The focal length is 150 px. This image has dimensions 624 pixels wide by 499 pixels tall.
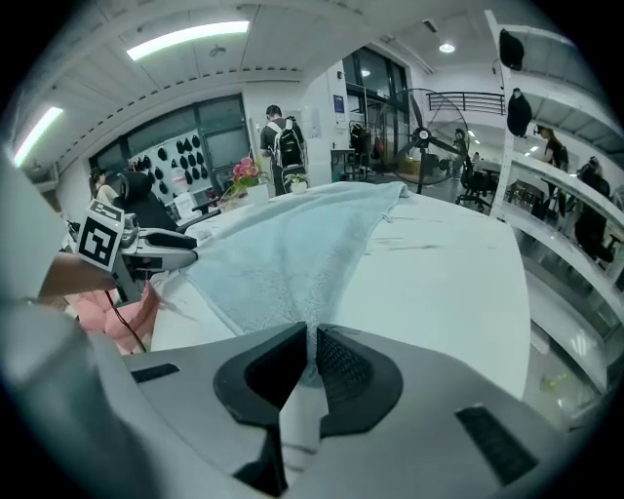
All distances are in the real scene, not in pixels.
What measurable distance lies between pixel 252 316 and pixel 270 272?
0.051 meters

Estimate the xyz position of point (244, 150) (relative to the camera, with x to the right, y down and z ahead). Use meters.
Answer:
(-1.420, -2.119, 2.534)

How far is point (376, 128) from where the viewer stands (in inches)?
139.19

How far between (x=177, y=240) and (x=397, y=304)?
14.09 inches

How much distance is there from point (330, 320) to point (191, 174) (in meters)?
3.625

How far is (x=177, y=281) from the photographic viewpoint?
0.178 meters

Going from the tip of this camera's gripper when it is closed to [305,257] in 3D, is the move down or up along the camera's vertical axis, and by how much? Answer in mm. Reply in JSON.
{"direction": "up", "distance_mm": 47}

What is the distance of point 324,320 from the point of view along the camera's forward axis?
0.120 metres

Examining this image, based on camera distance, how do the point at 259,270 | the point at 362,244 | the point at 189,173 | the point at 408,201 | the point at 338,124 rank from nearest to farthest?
1. the point at 259,270
2. the point at 362,244
3. the point at 408,201
4. the point at 189,173
5. the point at 338,124

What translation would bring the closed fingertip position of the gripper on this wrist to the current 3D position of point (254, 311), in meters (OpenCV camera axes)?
(-0.048, 0.003, 0.023)

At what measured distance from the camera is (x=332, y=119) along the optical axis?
105.99 inches

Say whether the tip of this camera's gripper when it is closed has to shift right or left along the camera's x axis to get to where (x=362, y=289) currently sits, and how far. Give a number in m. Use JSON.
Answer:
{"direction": "right", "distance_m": 0.057}

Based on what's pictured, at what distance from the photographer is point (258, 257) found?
0.186 metres

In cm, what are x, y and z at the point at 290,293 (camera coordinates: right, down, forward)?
(-2.2, 4.0, 14.0)

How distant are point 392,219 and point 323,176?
2996mm

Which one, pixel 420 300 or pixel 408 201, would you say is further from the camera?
pixel 408 201

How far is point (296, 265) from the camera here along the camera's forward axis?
16.6 centimetres

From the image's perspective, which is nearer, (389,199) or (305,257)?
(305,257)

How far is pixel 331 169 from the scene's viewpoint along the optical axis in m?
3.032

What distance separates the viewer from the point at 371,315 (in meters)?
0.117

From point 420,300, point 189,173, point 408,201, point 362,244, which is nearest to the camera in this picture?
point 420,300

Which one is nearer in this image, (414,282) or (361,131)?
(414,282)

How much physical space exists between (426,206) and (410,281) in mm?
316

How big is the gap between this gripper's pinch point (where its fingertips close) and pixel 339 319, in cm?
3.7

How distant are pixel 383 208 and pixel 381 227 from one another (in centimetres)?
10.7

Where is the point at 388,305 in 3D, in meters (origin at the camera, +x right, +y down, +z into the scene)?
(0.069, 0.048, 0.122)

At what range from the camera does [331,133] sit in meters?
2.846
